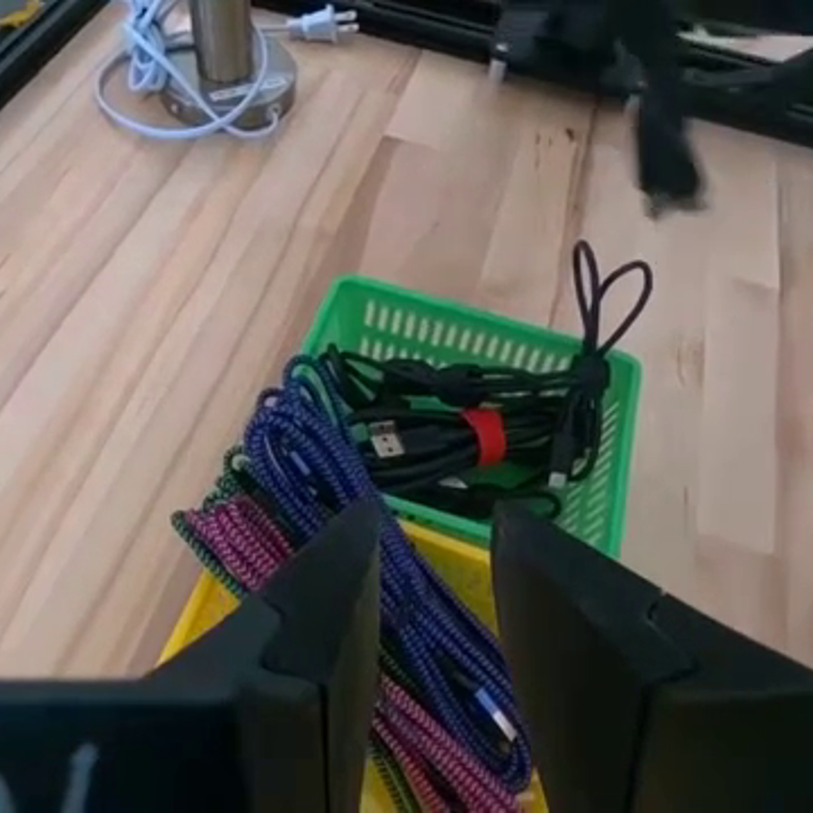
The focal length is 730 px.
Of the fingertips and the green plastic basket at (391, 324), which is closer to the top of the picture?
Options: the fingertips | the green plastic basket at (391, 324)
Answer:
the green plastic basket at (391, 324)
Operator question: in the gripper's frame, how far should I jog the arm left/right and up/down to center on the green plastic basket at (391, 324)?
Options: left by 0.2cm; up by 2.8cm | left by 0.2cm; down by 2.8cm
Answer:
left by 0.2cm; down by 2.8cm
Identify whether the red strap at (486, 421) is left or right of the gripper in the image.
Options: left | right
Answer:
right
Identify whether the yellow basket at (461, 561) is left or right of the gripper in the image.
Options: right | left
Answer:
right
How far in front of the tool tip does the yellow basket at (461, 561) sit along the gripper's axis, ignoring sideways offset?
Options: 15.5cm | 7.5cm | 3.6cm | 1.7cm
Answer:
15.5cm
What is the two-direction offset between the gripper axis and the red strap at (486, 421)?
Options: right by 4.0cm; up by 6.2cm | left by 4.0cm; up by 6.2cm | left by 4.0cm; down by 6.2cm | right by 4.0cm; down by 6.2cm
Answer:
right by 4.0cm; down by 6.2cm
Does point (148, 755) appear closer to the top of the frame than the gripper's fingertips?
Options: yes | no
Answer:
no
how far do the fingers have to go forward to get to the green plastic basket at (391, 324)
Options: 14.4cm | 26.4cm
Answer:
26.4cm
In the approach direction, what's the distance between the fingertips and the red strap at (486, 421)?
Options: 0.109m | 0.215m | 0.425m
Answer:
0.215m
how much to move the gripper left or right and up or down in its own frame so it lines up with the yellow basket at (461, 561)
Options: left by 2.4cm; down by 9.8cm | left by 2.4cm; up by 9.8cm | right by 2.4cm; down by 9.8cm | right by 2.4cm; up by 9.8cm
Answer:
right by 2.4cm; down by 9.8cm
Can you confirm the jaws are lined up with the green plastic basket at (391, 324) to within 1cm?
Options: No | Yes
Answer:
No
